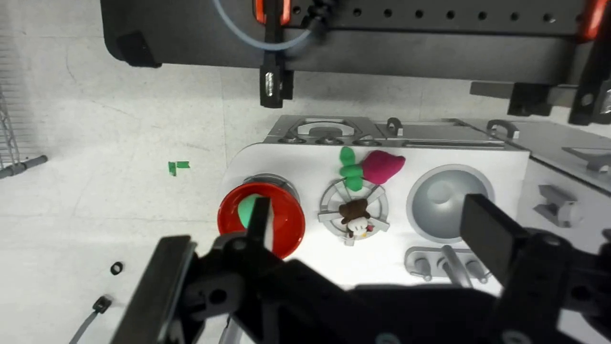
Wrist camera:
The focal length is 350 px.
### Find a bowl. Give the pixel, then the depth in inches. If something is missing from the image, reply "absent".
(290, 217), 25.6in

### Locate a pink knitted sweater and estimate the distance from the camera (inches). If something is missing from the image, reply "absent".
absent

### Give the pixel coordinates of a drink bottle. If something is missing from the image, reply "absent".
absent

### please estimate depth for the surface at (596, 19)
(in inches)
around 10.6in

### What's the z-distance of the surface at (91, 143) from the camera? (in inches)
around 45.4in

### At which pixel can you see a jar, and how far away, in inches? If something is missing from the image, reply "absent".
absent

